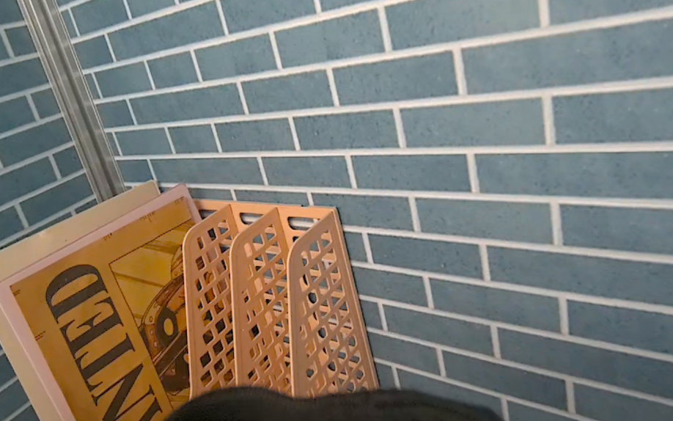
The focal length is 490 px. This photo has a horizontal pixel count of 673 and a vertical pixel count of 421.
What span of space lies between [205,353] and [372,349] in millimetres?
205

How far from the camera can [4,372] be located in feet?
2.165

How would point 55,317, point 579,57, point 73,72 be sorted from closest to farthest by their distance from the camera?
point 579,57
point 55,317
point 73,72

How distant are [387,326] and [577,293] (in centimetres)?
21.1

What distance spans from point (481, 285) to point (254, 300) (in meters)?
0.247

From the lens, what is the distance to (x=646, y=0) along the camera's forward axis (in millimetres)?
312

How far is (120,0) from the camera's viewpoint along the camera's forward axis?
22.56 inches

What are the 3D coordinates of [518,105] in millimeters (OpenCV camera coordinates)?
(140, -76, 383)

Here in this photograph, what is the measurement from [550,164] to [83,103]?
0.627 m

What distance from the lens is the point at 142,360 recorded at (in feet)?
1.879

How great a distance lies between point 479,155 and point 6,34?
62.2cm

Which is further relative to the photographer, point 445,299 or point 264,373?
point 264,373

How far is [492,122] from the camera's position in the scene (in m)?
0.399

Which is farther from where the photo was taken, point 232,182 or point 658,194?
point 232,182

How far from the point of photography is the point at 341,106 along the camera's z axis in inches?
18.57

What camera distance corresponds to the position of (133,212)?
1.882 feet

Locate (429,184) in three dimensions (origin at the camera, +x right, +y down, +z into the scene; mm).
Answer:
(85, -23, 458)

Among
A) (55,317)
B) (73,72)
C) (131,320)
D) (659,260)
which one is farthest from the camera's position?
(73,72)

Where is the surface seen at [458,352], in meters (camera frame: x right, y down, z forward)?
(0.127, 0.137, 0.534)

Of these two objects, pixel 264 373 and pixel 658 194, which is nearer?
pixel 658 194

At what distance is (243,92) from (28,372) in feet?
1.259

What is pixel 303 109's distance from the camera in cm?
49.8

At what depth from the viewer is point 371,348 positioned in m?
0.605
